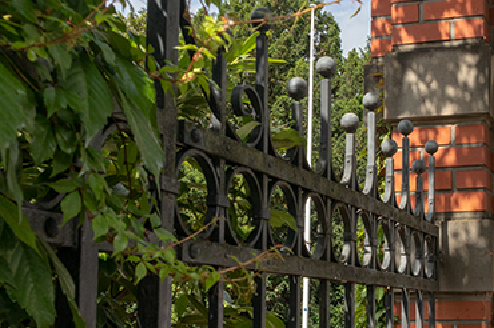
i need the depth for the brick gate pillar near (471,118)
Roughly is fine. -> Approximately 2.9 m
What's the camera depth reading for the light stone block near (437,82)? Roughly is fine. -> Approximately 2.9 m
